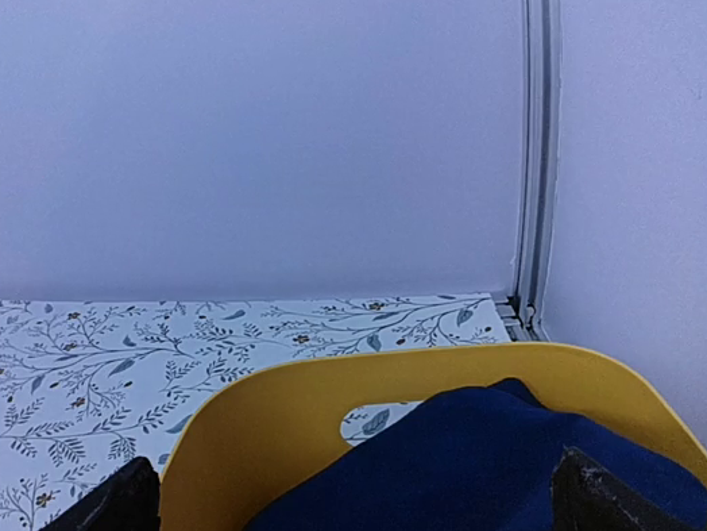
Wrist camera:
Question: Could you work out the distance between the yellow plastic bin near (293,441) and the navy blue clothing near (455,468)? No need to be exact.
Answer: 8 cm

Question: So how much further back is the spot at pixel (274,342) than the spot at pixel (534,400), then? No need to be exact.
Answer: 23 cm

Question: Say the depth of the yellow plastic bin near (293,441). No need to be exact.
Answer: 22 cm

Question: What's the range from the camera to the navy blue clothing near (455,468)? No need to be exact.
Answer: 17 cm

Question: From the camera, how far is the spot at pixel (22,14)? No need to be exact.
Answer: 39 cm

